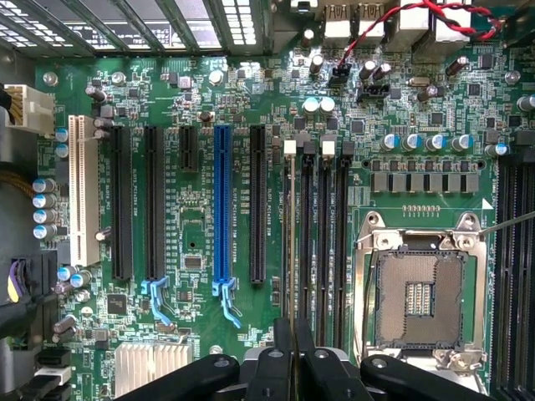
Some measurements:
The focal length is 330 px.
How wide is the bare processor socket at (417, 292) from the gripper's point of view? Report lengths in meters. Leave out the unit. 0.050
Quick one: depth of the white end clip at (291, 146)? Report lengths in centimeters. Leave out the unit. 17.7
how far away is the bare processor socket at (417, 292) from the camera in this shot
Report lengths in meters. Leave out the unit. 0.194
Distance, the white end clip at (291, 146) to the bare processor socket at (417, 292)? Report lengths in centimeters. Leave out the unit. 11.5
